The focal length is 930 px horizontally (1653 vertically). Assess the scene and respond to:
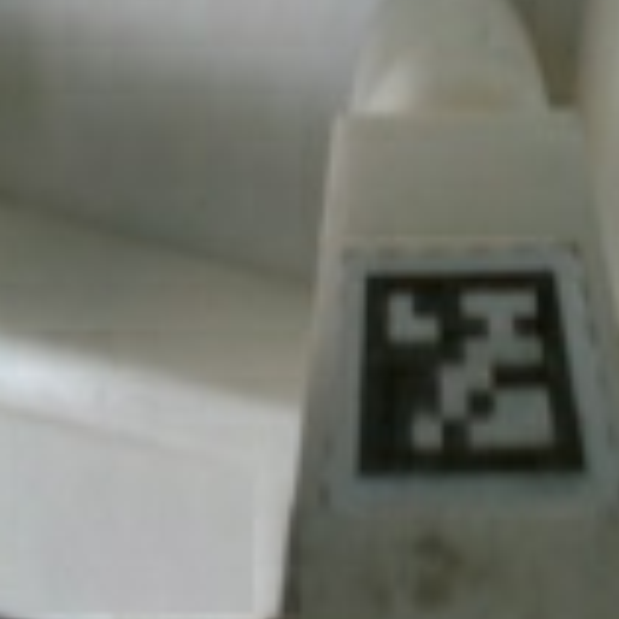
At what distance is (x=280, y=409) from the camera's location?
0.137 meters

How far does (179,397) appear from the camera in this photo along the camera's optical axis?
0.137 metres

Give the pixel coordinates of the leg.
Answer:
(468, 374)

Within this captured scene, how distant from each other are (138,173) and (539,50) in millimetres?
67

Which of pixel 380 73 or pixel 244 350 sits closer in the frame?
pixel 380 73

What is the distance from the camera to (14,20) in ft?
0.507

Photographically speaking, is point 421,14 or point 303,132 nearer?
point 421,14

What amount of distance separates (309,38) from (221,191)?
0.069ft

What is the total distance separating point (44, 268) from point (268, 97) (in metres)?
0.038

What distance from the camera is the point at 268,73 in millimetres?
152

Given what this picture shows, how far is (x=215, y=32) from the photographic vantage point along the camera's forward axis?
0.152 meters

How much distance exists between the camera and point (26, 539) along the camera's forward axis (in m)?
0.144

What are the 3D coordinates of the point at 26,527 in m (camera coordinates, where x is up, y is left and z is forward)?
(-0.018, 0.041, 0.144)

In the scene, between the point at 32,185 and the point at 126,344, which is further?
the point at 32,185

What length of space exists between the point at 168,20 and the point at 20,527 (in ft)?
0.161

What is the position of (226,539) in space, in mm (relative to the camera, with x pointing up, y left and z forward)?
(-19, 12, 141)

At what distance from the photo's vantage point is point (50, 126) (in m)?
0.158

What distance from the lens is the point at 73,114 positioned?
6.18 inches
